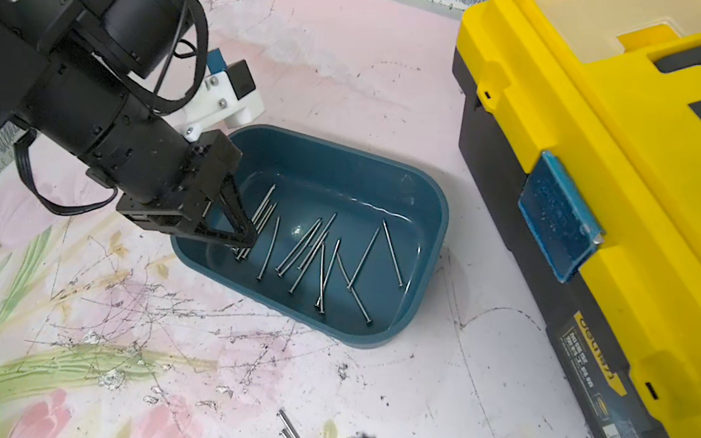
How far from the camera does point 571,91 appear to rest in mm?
286

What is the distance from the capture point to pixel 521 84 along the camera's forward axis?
32.2cm

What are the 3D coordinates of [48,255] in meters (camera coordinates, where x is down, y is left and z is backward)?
(0.041, 0.362, -0.468)

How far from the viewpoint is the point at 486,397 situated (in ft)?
1.233

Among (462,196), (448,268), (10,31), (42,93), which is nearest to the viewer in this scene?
(10,31)

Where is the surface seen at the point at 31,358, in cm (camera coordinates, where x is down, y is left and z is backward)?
(13.8, 33.7, -40.9)

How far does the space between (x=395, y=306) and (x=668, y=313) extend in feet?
0.688

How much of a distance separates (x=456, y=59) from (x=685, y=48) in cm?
15.1

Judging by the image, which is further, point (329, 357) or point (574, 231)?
point (329, 357)

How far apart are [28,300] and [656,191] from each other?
567mm

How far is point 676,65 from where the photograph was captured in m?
0.295

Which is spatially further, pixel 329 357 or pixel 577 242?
pixel 329 357

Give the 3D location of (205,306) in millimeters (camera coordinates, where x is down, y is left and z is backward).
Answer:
(84, 151, -427)

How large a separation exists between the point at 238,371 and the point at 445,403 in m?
0.185

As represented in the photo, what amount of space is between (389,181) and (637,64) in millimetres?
201

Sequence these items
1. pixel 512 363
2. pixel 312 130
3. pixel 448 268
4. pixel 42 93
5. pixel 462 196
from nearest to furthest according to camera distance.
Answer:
pixel 42 93, pixel 512 363, pixel 448 268, pixel 462 196, pixel 312 130

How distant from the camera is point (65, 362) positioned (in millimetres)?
406

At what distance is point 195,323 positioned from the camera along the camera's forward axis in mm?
419

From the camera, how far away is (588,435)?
36.1cm

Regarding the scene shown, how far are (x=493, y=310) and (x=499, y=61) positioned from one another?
7.86 inches

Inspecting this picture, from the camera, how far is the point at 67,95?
0.757 ft

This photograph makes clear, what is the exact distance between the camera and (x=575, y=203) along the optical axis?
0.278m

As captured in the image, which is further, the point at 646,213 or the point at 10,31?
the point at 646,213
